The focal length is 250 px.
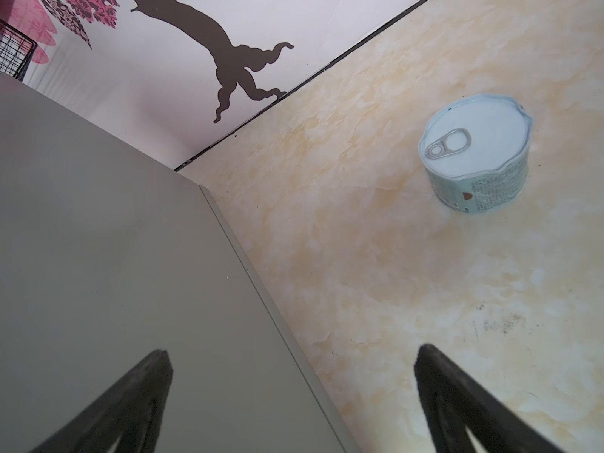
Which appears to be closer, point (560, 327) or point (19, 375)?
point (19, 375)

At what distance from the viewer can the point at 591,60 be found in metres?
0.227

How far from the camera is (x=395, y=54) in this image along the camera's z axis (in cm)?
36.4

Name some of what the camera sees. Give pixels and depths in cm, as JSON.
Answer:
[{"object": "pale blue can", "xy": [477, 157], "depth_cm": 19.7}]

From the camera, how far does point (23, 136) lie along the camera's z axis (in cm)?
23.7

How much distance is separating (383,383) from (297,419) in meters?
0.082

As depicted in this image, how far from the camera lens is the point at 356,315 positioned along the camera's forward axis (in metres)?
0.271

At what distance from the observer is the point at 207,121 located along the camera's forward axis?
0.608 meters

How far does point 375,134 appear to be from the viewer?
33.7cm

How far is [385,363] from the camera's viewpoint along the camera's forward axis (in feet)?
0.791

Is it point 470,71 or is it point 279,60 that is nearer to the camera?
point 470,71

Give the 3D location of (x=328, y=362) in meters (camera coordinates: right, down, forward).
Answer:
(0.027, 0.132, 0.271)

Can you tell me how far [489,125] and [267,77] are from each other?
441 mm

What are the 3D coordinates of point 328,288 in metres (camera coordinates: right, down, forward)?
(0.030, 0.067, 0.301)

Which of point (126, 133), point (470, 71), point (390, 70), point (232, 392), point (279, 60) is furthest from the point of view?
point (126, 133)

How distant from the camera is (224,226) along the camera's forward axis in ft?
1.436

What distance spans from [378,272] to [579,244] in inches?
5.86

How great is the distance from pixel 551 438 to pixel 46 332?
0.996 feet
